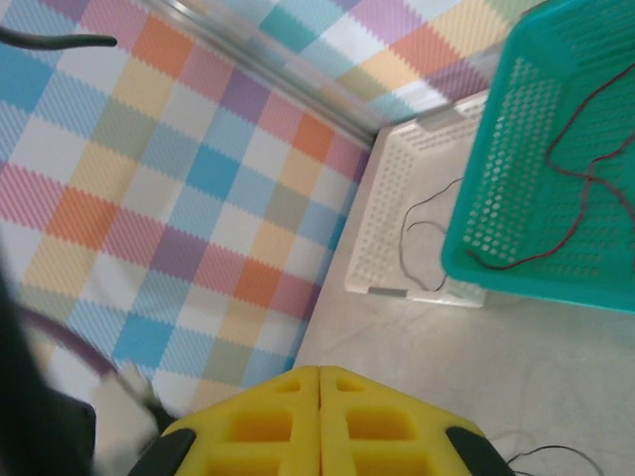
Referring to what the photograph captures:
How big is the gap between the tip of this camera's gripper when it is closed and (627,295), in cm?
29.7

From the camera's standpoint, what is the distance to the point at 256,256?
826mm

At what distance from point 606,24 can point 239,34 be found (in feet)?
1.93

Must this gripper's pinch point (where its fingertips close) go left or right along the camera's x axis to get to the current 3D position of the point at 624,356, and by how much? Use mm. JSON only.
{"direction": "right", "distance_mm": 287}

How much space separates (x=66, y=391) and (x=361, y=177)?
0.74 meters

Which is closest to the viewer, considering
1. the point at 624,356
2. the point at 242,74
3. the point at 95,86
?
the point at 624,356

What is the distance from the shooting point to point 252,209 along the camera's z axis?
0.82m

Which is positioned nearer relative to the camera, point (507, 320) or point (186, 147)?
point (507, 320)

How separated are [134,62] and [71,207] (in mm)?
283

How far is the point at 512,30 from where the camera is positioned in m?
0.49

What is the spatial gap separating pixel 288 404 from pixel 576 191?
495 mm

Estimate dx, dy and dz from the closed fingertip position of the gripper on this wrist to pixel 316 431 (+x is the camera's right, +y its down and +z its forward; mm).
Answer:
(-1, -3, -29)

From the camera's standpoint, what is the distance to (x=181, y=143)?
0.74 m

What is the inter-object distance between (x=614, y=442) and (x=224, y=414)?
1.374 feet

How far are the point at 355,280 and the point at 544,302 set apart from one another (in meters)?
0.27

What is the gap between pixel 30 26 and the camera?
626mm

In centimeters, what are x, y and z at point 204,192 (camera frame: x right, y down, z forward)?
(-21.3, -9.2, 76.9)

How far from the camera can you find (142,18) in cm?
70.3

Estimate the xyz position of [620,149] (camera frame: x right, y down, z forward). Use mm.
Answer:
(337, -99, 422)

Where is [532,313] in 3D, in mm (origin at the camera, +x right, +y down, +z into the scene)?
(251, 85, 442)

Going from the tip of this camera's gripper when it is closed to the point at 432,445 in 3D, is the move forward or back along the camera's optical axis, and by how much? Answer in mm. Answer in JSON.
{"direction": "back", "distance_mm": 34}

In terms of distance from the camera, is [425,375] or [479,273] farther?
[425,375]

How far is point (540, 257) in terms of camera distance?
452 millimetres

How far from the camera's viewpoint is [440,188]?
64.1 centimetres

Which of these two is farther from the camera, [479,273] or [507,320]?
[507,320]

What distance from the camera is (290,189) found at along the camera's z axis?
33.83 inches

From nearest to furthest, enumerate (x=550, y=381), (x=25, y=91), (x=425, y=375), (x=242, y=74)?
(x=550, y=381) < (x=425, y=375) < (x=25, y=91) < (x=242, y=74)
